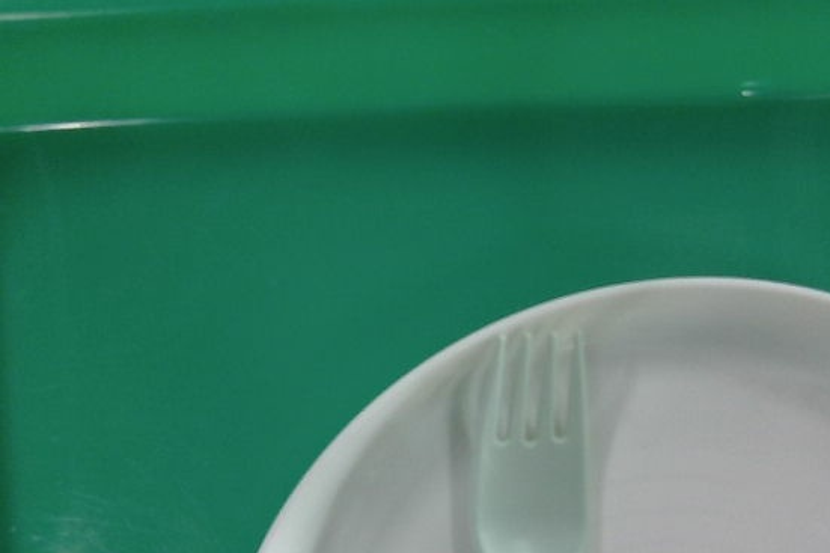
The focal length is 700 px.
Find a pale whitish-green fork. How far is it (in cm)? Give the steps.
Pixel: (530, 472)
Endpoints: (473, 516), (586, 516)
Apparent span = 586 - 473 = 113 px
Real span ≈ 2.3 cm
Distance from the camera = focal length × real span / apparent span = 700 × 2.3 / 113 = 14.2 cm
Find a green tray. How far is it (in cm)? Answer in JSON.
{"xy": [273, 190], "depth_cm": 15.3}
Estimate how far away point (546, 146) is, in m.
0.15
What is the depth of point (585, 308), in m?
0.14
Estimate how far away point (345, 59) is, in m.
0.14
